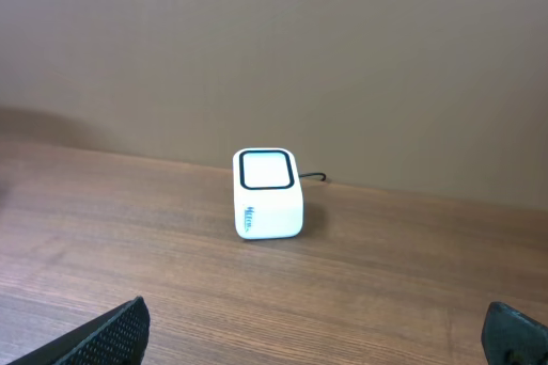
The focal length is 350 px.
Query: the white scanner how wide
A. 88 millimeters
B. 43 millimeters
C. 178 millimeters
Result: A.
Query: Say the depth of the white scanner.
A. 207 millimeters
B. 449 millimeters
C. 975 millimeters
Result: B.
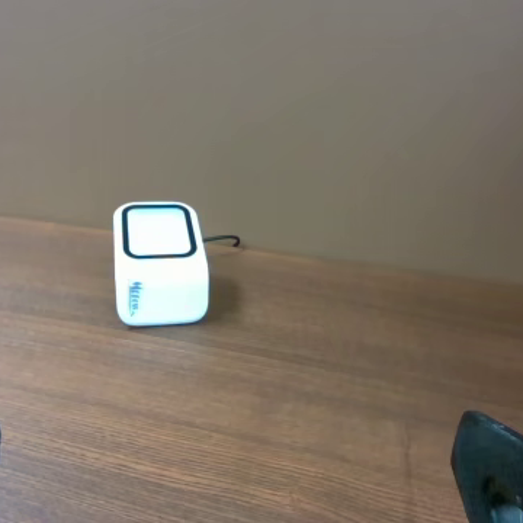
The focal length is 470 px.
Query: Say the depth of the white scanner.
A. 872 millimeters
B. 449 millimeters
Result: B.
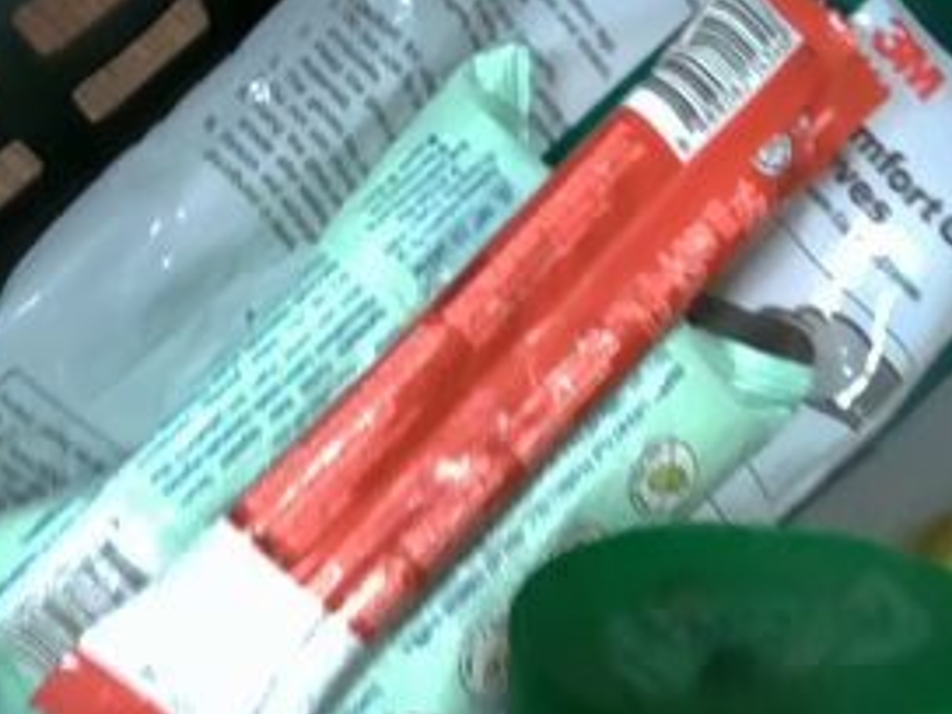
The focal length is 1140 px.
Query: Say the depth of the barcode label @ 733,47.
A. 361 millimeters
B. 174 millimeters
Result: B.
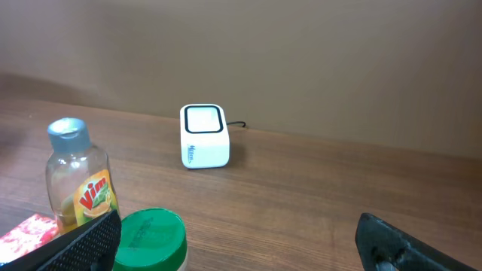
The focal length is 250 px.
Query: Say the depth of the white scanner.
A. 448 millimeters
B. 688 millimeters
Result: A.
